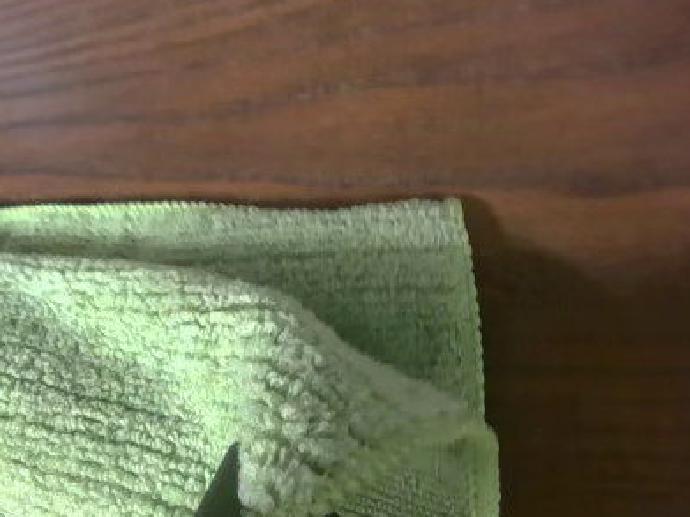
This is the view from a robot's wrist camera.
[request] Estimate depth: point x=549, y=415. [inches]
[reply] The camera is 4.5 in from point x=549, y=415.
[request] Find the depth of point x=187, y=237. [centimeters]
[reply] Roughly 14.8 cm.
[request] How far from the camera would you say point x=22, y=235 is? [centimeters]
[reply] About 17.0 cm.
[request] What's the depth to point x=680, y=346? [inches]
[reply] About 4.4 in.
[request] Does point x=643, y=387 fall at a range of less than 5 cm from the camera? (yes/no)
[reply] No.
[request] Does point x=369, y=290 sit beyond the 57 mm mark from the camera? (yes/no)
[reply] Yes.
